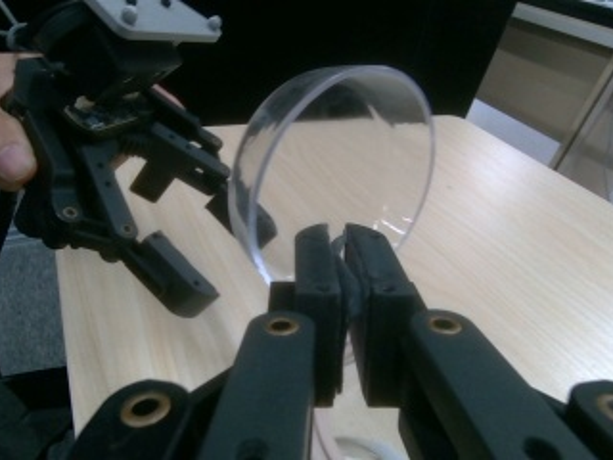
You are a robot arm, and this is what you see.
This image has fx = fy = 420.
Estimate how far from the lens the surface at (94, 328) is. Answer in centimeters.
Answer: 24.9 cm
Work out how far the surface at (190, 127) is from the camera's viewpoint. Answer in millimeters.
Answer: 234 mm
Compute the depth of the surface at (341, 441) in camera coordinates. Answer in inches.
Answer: 8.7 in
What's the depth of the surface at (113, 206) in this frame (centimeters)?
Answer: 17.4 cm
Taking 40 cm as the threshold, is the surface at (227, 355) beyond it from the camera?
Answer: no
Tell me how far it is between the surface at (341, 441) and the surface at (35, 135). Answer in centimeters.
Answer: 20.5 cm
